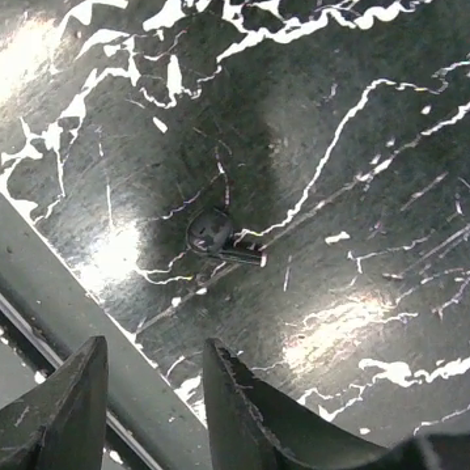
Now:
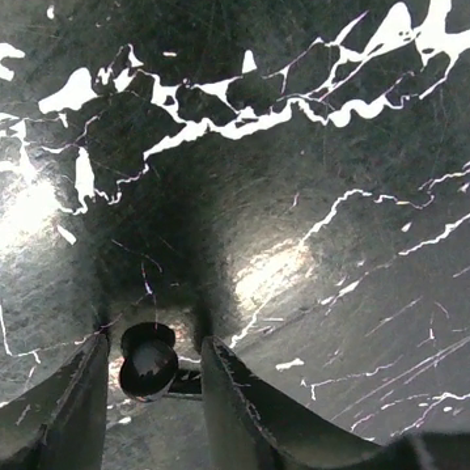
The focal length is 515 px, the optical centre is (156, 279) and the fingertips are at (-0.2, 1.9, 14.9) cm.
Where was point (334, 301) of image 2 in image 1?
[371, 178]
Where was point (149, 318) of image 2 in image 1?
[222, 195]
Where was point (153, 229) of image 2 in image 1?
[225, 118]
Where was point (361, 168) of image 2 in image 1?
[385, 61]
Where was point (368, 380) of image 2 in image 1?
[407, 253]
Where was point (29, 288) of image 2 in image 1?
[131, 170]
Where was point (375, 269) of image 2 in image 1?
[403, 147]
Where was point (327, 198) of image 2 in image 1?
[359, 87]
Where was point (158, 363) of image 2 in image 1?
[228, 234]
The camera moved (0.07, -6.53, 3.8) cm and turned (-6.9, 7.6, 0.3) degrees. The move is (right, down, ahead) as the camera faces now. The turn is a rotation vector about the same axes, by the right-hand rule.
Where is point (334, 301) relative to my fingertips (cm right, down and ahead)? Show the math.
In image 1: (371, 178)
Lens distortion: small
Without the rotation = (371, 178) rotated by (6.9, -7.6, -0.3) degrees = (299, 117)
Disparity in y = 117 − 301 = -184 px
Pixels from centre = 117 − 279 = -162 px
Depth = (focal length × move down − pixels from centre × move ahead) ÷ disparity = (515 × (-6.53) − (-162) × 3.8) ÷ (-184) = (-3362.95 − (-615.6)) ÷ (-184) = -2747.35 ÷ (-184) = 14.9 cm
Right of the camera = (x − centre x) × depth ÷ focal length = (334 − 156) × 14.9 ÷ 515 = 5.1 cm
Down from the camera = (y − centre y) × depth ÷ focal length = (301 − 279) × 14.9 ÷ 515 = 0.6 cm
Offset = (right, down, depth) − fingertips = (5.1, 0.6, 14.9) − (-0.2, 1.9, 14.9) = (5.3, -1.3, 0.0) cm
Would the fingertips close on that exact spot? no
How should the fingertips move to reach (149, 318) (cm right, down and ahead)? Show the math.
In image 1: (222, 195)
Lens distortion: small
Without the rotation = (222, 195) rotated by (6.9, -7.6, -0.3) degrees = (153, 130)
Disparity in y = 130 − 318 = -188 px
Pixels from centre = 130 − 279 = -149 px
Depth = (focal length × move down − pixels from centre × move ahead) ÷ disparity = (515 × (-6.53) − (-149) × 3.8) ÷ (-188) = (-3362.95 − (-566.2)) ÷ (-188) = -2796.75 ÷ (-188) = 14.9 cm
Right of the camera = (x − centre x) × depth ÷ focal length = (149 − 156) × 14.9 ÷ 515 = -0.2 cm
Down from the camera = (y − centre y) × depth ÷ focal length = (318 − 279) × 14.9 ÷ 515 = 1.1 cm
Offset = (right, down, depth) − fingertips = (-0.2, 1.1, 14.9) − (-0.2, 1.9, 14.9) = (0.0, -0.8, 0.0) cm
Would the fingertips close on that exact spot? maybe
